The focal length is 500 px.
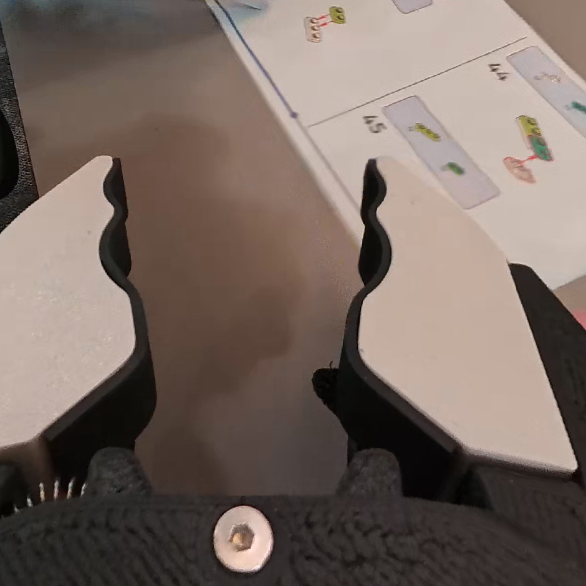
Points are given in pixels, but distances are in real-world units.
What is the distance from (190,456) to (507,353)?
0.10 m

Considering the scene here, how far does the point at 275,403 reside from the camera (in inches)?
6.42

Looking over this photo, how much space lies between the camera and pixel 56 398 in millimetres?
69

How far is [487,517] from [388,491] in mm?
10

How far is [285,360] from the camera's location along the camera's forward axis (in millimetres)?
168

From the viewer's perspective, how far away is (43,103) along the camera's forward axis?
195mm

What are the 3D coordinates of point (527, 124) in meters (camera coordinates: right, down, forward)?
(0.095, -0.070, 0.204)

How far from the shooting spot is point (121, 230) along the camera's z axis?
0.321ft

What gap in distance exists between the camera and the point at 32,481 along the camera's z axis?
6.6 centimetres

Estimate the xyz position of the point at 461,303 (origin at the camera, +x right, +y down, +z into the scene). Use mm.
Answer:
(27, 1, 87)

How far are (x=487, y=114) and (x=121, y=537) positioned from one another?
20.4 centimetres

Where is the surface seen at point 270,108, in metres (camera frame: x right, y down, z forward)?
(-0.009, -0.078, 0.201)

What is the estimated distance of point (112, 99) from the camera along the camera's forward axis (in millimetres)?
198

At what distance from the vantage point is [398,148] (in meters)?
0.20

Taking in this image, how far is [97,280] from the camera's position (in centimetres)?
8.5
